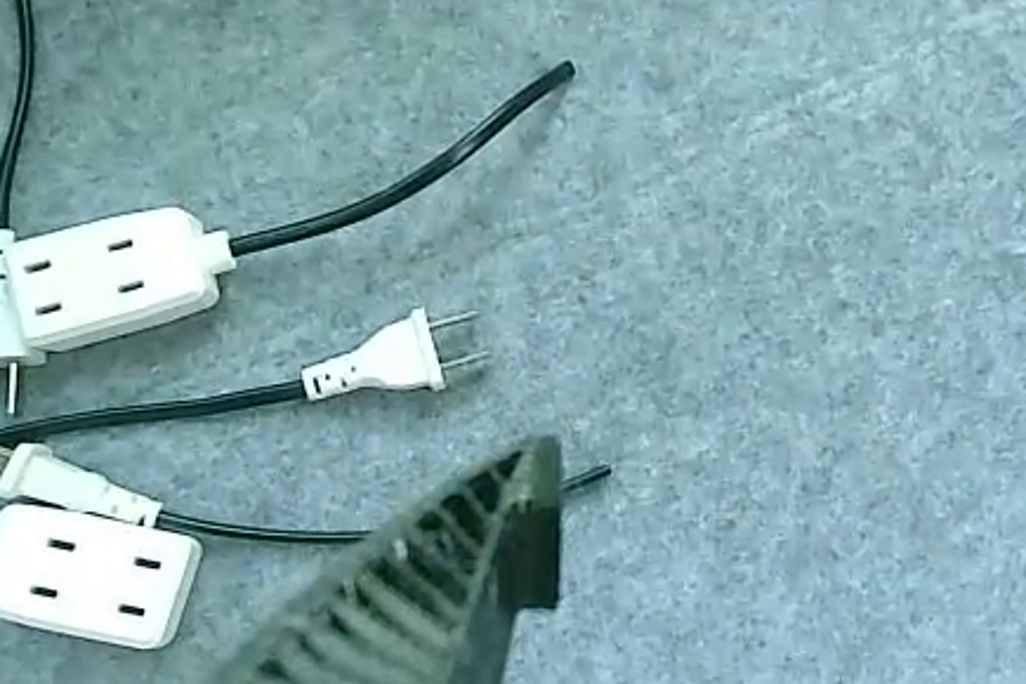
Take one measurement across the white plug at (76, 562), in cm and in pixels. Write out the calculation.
True span ≈ 3.0 cm
Opposite edges: (62, 634), (87, 514)
Span in the image = sqrt((87 - 62)^2 + (634 - 514)^2) = 123 px
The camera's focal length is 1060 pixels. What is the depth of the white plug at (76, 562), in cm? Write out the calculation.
Distance from the camera = focal length * true span / span in the image = 1060 * 3.0 / 123 = 25.9 cm
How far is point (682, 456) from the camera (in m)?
0.331
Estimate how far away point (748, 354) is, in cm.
34.1
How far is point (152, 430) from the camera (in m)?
0.306
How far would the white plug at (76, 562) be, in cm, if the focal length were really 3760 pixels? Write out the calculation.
Distance from the camera = focal length * true span / span in the image = 3760 * 3.0 / 123 = 91.7 cm
